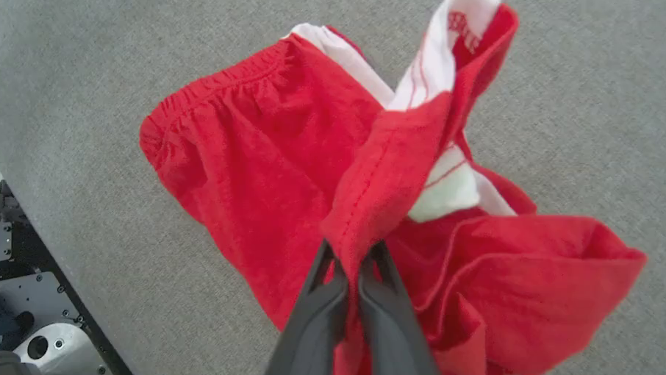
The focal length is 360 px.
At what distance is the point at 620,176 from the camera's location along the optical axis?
20.6 centimetres

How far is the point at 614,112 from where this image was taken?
21.7 centimetres

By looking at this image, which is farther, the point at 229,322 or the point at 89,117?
the point at 89,117

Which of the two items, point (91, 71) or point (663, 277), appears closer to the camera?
point (663, 277)

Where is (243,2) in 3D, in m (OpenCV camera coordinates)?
(-0.060, -0.124, 0.248)

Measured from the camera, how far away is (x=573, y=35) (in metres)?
0.234

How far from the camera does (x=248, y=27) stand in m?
0.243

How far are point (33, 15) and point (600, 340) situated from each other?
435mm

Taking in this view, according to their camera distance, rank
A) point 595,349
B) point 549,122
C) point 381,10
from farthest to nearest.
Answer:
point 381,10
point 549,122
point 595,349

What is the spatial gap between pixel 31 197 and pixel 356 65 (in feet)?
0.790

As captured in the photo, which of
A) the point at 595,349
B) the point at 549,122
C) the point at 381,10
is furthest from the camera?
the point at 381,10

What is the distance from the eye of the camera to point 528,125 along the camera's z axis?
216 mm

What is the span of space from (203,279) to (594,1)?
1.056ft

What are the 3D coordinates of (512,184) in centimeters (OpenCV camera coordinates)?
(10.0, -0.2, 19.7)

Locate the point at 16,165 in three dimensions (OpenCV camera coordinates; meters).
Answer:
(-0.226, -0.015, 0.265)

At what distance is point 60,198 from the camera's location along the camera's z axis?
251mm

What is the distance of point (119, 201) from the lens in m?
0.238

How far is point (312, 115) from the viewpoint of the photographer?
0.660 ft

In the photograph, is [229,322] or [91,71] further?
[91,71]

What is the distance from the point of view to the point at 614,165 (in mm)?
208

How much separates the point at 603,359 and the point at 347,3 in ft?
0.856

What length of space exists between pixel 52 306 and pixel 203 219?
0.428 metres

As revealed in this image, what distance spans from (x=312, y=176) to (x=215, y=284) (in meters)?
0.086
